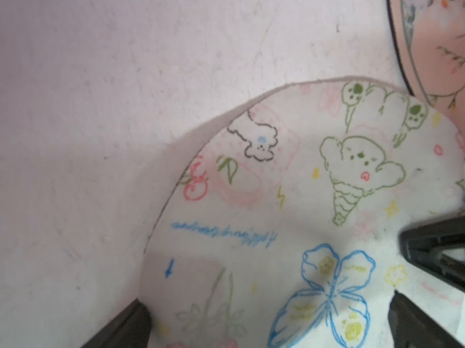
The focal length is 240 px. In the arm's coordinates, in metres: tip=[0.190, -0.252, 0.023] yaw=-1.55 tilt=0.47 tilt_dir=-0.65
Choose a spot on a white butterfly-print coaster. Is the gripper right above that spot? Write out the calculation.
White butterfly-print coaster: pixel (295, 202)
Spot straight below the gripper: (262, 299)
Gap right in the image: about 0.015 m
Gap up in the image: about 0.038 m
Image right, in the arm's axes = (cos(yaw), sin(yaw)) = (cos(-1.55), sin(-1.55)) = (0.021, -1.000)
Image up, in the arm's axes = (-sin(yaw), cos(yaw)) = (1.000, 0.021)
Move = gap right * image right + gap up * image up = 0.015 * (0.021, -1.000) + 0.038 * (1.000, 0.021) = (0.038, -0.014) m
Target = tip + move = (0.190, -0.252) + (0.038, -0.014) = (0.228, -0.266) m
Distance to move = sqrt(0.038^2 + (-0.014)^2) = 0.040 m
Lined up (within 0.02 m)? 0.040 >= 0.02, so no
